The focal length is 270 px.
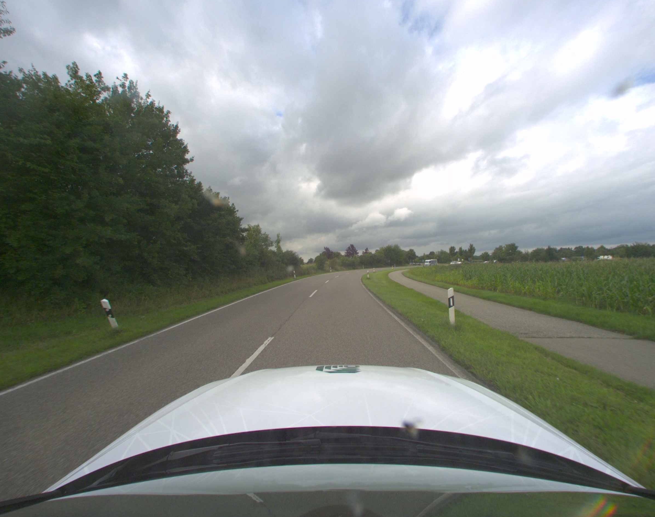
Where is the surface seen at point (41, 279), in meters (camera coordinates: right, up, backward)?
(-9.87, -0.73, -9.45)

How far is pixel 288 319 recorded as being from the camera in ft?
26.2

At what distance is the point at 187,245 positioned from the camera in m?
15.5

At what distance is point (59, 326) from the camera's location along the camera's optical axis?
823cm

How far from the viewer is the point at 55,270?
9.59m

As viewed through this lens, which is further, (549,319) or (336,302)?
(336,302)

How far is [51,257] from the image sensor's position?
31.2 feet

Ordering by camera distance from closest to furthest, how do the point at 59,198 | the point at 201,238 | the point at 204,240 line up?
the point at 59,198 < the point at 204,240 < the point at 201,238

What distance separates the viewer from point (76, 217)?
10.5 meters

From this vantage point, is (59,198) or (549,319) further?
(59,198)

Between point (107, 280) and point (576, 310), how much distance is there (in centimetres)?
1774

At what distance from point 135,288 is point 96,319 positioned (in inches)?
163

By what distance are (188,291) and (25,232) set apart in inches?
312

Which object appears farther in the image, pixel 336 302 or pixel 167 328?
pixel 336 302

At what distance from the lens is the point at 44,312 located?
31.2 feet

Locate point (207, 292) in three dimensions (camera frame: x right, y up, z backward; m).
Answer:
(-6.72, -1.91, -15.07)

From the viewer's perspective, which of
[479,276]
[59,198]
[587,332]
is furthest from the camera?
[479,276]

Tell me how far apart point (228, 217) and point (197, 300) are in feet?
21.7

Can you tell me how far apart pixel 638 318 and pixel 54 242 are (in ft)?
61.8

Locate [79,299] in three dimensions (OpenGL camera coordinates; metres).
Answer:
(-9.46, -1.57, -10.39)

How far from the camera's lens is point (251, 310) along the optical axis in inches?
390

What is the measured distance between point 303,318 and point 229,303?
526cm

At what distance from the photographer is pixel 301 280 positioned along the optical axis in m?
29.6
